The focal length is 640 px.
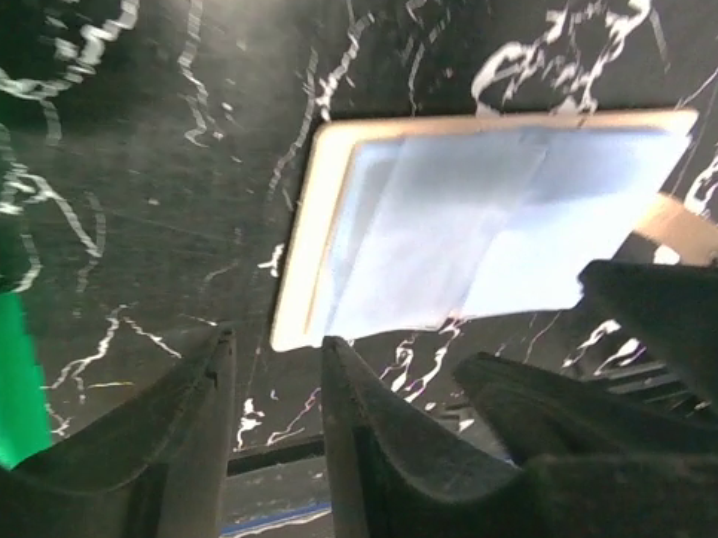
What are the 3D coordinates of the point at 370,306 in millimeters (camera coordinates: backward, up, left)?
(-263, -15, -4)

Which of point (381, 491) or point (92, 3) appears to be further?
point (92, 3)

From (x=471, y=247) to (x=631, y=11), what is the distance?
9.7cm

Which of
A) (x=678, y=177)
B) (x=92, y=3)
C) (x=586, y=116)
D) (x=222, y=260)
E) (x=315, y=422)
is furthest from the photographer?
(x=315, y=422)

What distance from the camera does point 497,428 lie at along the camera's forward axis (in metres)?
0.192

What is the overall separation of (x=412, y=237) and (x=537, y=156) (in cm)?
5.3

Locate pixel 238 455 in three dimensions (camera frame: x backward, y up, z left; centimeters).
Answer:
(-32.6, -9.6, 6.3)

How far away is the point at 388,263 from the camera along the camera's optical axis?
0.812ft

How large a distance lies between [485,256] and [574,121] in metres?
0.062

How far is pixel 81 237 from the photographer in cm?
18.8

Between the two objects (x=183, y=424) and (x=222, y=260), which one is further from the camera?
(x=222, y=260)

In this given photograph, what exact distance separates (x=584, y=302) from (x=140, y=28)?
0.882 ft

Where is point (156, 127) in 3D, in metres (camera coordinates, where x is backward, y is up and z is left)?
(-0.173, 0.039, 0.056)

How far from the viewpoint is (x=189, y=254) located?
212mm

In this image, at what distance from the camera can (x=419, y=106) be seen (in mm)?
207

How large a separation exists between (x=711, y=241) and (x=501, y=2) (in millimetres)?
156

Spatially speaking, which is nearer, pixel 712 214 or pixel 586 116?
pixel 586 116

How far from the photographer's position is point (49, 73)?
150mm

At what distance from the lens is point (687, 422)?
153 mm

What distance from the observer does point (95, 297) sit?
208 mm

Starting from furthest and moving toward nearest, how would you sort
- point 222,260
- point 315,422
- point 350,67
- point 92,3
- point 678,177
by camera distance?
point 315,422
point 678,177
point 222,260
point 350,67
point 92,3

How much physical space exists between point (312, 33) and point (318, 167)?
0.142ft

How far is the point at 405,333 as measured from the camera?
30.0 cm
